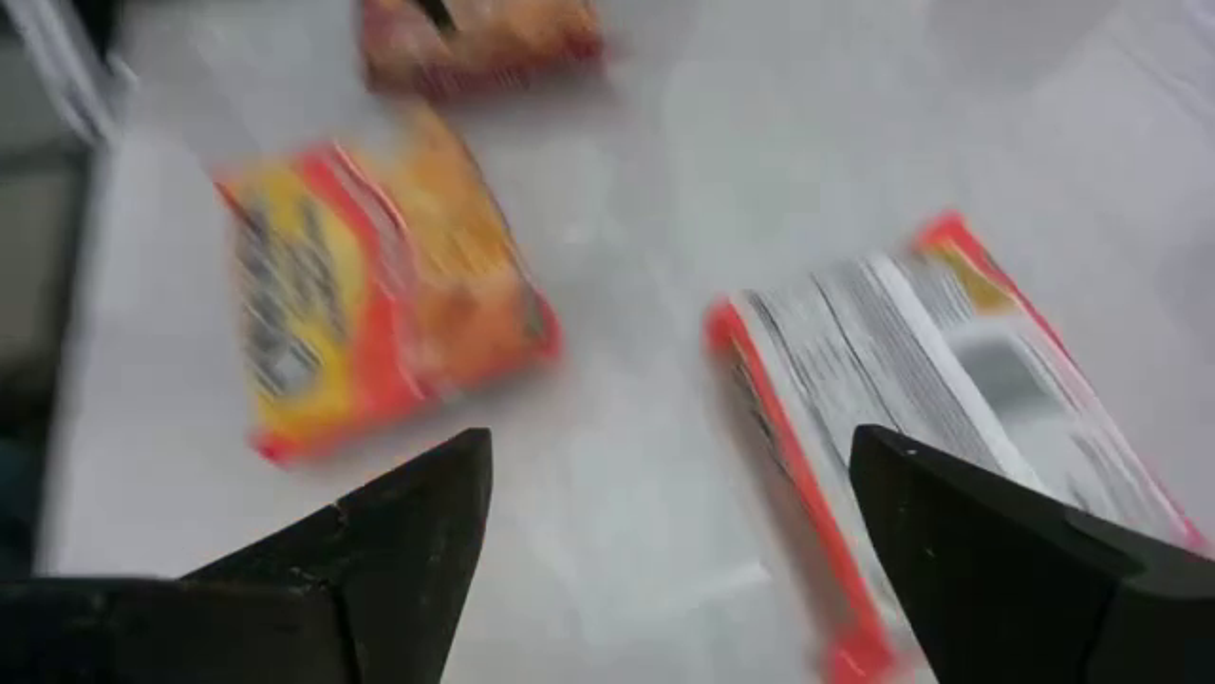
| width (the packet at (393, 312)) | 0.105 meters |
